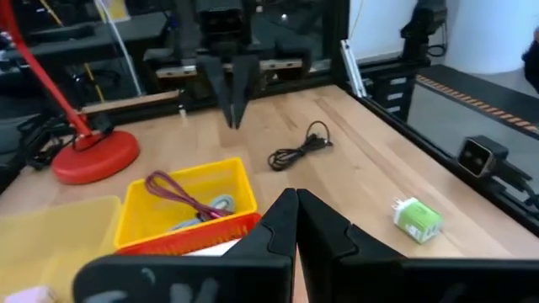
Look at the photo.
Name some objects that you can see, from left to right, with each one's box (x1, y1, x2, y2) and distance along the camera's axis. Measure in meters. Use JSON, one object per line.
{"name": "red desk lamp", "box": [0, 0, 140, 184], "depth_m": 0.490}
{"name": "translucent yellow container", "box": [0, 196, 120, 302], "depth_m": 0.337}
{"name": "yellow plastic bin", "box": [115, 157, 257, 250], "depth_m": 0.361}
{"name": "red plastic bin", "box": [116, 213, 261, 255], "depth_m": 0.288}
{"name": "dark red cable", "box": [145, 171, 232, 219], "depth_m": 0.356}
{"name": "black coiled cable", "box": [268, 120, 333, 172], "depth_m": 0.464}
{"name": "green white power adapter", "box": [393, 198, 443, 244], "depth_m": 0.306}
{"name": "black camera", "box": [457, 136, 509, 178], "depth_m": 0.361}

